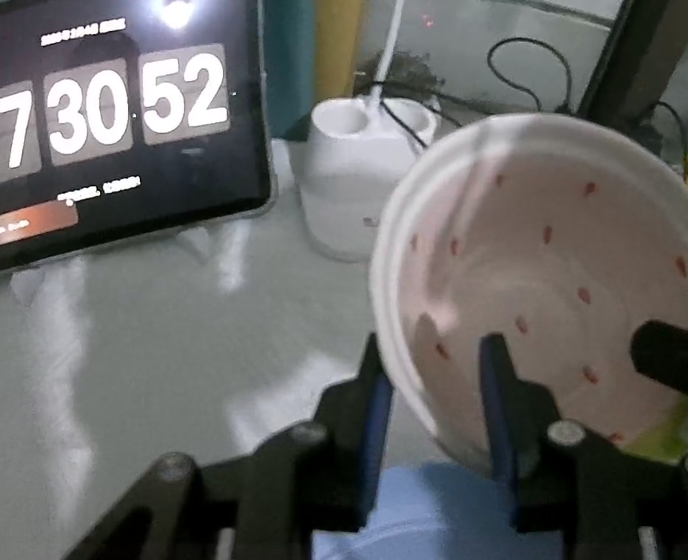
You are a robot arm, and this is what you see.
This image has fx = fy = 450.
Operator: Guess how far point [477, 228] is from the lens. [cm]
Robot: about 15.4cm
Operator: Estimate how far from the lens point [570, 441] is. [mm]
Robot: about 70mm
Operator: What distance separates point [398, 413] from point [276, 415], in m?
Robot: about 0.067m
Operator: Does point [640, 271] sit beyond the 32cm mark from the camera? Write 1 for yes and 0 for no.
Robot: 0
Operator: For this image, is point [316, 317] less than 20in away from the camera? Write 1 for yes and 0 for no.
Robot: 1
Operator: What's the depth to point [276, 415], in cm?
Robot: about 23.5cm
